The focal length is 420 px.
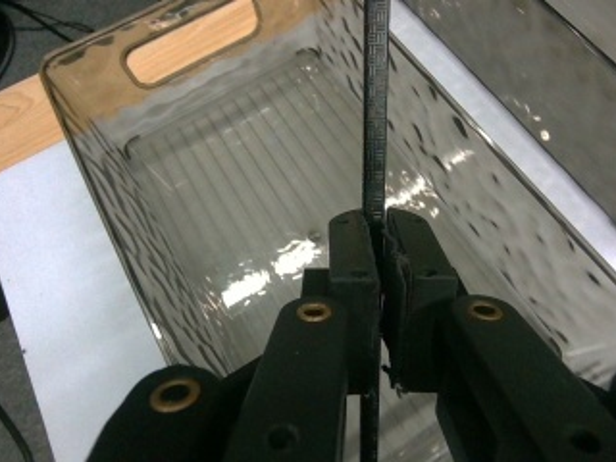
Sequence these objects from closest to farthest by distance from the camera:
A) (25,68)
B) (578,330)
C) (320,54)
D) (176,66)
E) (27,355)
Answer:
(578,330) → (27,355) → (320,54) → (176,66) → (25,68)

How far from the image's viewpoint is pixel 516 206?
175 mm

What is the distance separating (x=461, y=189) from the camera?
8.39 inches

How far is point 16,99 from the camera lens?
1.121ft

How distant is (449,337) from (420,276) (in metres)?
0.012

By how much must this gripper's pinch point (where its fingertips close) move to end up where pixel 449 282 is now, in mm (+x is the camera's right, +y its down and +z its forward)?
(9, 2, -36)

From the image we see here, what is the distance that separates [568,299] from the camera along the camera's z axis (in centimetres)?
17.5

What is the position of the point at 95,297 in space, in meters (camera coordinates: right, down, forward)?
(-0.123, 0.038, 0.249)

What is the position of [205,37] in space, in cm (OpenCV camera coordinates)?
(-7.7, -14.7, 32.1)

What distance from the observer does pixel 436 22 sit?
0.914ft

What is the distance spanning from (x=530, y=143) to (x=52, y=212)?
0.993ft

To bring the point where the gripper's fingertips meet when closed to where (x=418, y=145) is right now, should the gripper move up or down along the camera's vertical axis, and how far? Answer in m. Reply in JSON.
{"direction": "up", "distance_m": 0.056}

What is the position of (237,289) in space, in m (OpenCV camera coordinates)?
(-0.039, 0.033, 0.238)

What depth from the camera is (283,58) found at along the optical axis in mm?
292

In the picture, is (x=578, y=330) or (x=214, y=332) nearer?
(x=578, y=330)

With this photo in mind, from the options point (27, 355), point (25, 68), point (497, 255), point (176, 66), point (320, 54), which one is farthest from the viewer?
point (25, 68)

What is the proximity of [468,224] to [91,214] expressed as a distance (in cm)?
22.8

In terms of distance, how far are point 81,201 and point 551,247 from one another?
26.8 cm

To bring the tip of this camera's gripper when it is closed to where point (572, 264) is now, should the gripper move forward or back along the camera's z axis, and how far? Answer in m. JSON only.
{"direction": "forward", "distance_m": 0.048}

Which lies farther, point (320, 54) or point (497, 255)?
point (320, 54)

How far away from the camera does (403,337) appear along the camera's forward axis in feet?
0.260

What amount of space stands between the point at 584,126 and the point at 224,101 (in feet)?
0.716

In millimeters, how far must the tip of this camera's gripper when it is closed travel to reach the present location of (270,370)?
59

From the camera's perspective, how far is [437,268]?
0.261 ft

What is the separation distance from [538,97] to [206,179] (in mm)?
202

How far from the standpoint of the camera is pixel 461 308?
72 mm

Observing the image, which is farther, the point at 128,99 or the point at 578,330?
the point at 128,99
